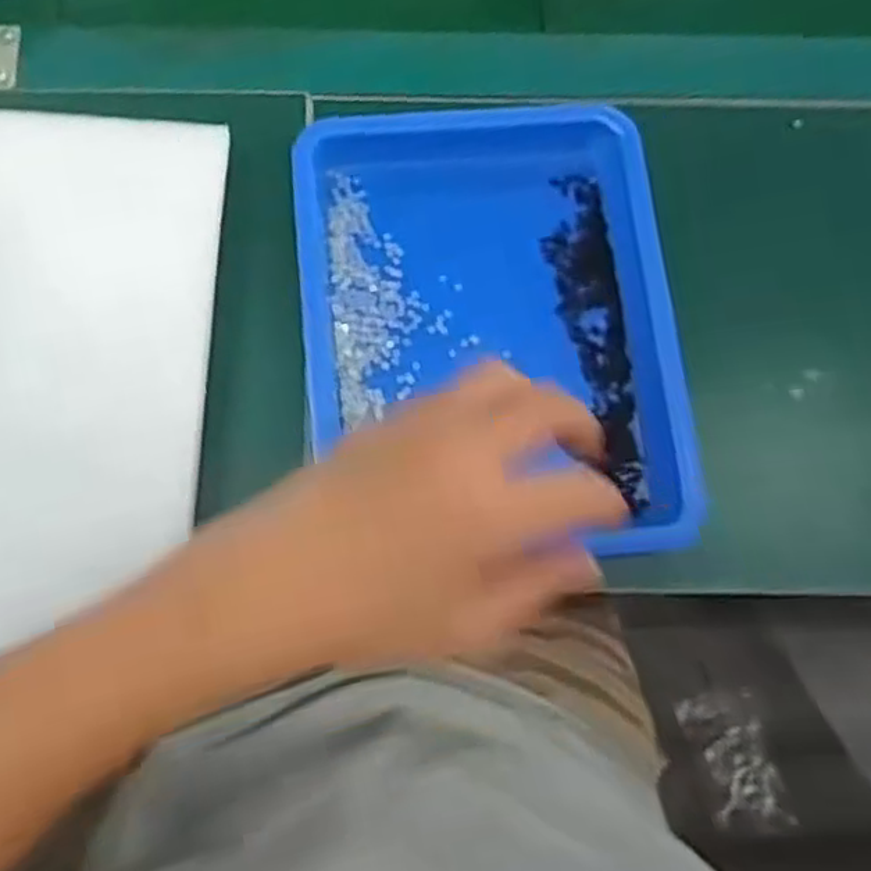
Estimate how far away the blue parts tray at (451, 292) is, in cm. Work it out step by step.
Endpoints: (595, 105), (598, 559)
Physical size ≈ 21.9 cm
Size in the image = √((598 - 595)² + (559 - 105)²) = 454 px
Focal length ≈ 860 px
Distance = focal length × physical size / size in the image = 860 × 21.9 / 454 = 41.5 cm
